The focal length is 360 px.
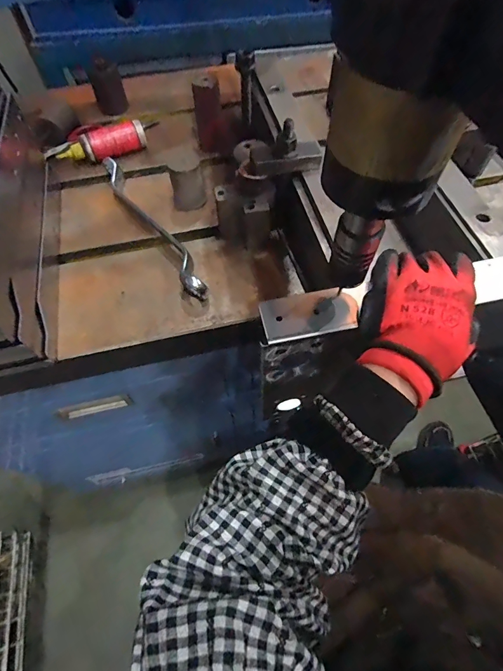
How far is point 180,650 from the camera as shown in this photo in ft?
0.585

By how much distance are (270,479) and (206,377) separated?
306 mm

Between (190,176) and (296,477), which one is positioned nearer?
(296,477)

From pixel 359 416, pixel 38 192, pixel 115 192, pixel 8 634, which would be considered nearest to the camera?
pixel 359 416

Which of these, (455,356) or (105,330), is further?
(105,330)

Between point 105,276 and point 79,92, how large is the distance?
43.0 cm

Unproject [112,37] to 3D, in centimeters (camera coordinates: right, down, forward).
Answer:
(-38.2, -81.5, 97.9)

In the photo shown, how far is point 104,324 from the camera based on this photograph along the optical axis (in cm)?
42.3

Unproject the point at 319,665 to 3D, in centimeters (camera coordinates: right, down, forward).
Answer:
(3.7, 17.7, 19.2)

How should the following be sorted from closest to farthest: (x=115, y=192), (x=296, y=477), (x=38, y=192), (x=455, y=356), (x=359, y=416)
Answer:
(x=296, y=477), (x=455, y=356), (x=359, y=416), (x=38, y=192), (x=115, y=192)

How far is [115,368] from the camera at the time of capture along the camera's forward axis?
0.466 meters

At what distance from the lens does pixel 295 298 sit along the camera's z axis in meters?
0.330

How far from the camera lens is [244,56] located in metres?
0.450

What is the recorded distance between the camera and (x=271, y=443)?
0.283 meters

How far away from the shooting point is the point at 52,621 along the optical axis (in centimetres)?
86.4

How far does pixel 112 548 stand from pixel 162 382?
2.385 feet

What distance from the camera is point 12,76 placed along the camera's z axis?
715 mm

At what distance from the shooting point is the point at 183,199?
19.33 inches

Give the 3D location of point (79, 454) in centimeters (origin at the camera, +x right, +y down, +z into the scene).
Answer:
(-41.3, 28.6, 85.9)

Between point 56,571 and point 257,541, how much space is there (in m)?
0.985

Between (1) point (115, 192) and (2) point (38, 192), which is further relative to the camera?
(1) point (115, 192)

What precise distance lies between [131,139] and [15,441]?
28.07 inches

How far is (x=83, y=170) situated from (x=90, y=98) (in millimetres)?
214
